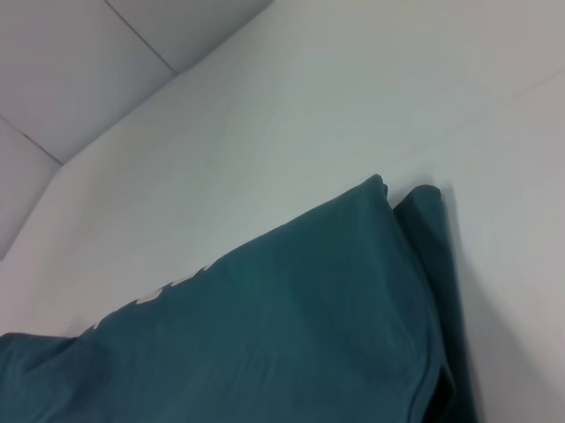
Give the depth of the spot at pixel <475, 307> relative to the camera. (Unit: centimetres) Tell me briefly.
The camera sees the spot at pixel <475, 307> at a depth of 27.5 cm.
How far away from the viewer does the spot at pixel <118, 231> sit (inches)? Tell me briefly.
The range from the camera to the spot at pixel <118, 231> is 27.5 in.
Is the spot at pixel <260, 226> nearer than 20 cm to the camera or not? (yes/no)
no
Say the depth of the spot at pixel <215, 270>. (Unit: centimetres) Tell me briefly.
The distance between the lens and the spot at pixel <215, 270> is 45.6 cm.
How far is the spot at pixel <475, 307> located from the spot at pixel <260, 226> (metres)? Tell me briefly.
distance from the spot at pixel <475, 307> to the spot at pixel <260, 226> is roughly 0.227 m
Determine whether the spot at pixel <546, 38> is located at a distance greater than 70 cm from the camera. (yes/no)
no
